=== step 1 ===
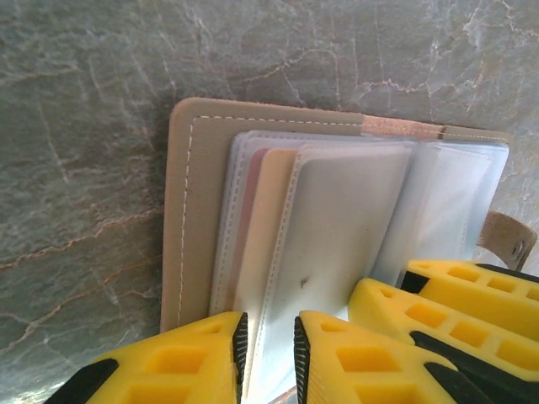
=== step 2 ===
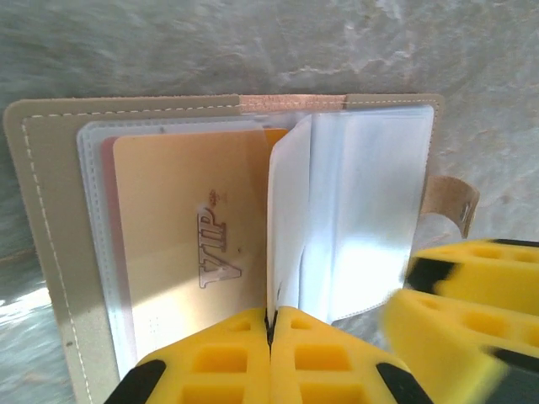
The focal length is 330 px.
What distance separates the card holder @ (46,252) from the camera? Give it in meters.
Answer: 0.090 metres
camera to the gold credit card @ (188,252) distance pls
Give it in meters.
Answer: 0.105 metres
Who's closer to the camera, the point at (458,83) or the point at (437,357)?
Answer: The point at (437,357)
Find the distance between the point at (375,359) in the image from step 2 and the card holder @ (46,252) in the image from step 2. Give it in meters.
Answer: 0.087 metres
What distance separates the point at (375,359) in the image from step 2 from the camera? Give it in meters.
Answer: 0.064 metres
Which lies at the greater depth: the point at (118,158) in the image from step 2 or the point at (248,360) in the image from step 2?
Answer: The point at (118,158) in the image from step 2
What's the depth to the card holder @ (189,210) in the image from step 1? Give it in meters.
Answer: 0.075 metres
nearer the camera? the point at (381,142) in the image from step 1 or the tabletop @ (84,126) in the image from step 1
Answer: The tabletop @ (84,126) in the image from step 1
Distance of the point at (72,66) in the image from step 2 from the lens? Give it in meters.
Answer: 0.080 metres
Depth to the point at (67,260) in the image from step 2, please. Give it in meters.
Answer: 0.093 metres
